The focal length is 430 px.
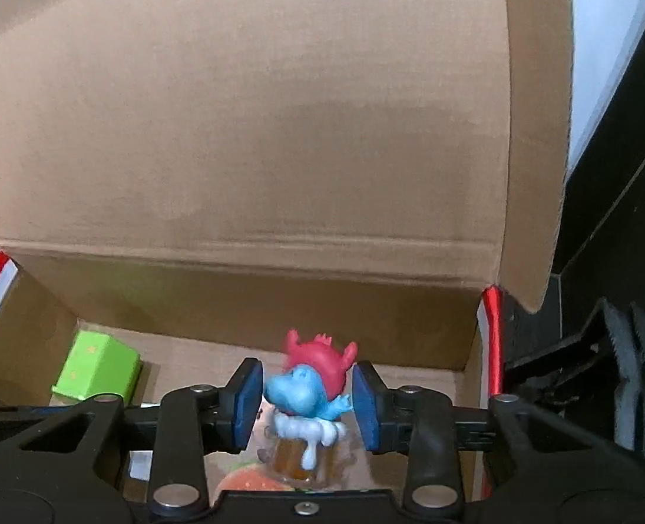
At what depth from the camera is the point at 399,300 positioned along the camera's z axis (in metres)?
0.19

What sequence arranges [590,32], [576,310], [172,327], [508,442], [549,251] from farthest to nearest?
1. [172,327]
2. [576,310]
3. [590,32]
4. [549,251]
5. [508,442]

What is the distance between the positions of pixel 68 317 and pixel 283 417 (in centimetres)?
26.4

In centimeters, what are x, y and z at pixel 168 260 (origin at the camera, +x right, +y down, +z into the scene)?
(-7.4, -0.1, 20.6)

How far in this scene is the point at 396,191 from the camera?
0.16 metres

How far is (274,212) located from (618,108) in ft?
0.55

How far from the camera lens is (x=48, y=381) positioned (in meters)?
0.29

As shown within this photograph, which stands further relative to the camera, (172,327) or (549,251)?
(172,327)

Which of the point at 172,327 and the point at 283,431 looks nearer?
the point at 283,431

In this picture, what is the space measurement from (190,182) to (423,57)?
108 mm

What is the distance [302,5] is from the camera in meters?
0.14

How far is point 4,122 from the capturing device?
19.9 centimetres

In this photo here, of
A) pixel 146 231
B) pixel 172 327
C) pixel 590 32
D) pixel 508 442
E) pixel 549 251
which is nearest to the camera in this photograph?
pixel 508 442

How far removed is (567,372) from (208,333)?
0.22 meters

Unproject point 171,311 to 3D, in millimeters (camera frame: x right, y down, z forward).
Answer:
(-93, 30, 262)

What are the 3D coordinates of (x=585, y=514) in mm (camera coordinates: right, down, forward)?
(37, 36, 47)

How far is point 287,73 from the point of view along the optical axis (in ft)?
0.49

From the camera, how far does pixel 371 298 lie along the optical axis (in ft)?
0.63

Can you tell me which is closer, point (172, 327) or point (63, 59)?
point (63, 59)

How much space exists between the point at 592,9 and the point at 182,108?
181mm

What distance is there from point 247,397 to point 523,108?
0.12m

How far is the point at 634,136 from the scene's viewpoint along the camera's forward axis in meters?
0.17

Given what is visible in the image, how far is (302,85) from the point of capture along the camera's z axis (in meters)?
0.15
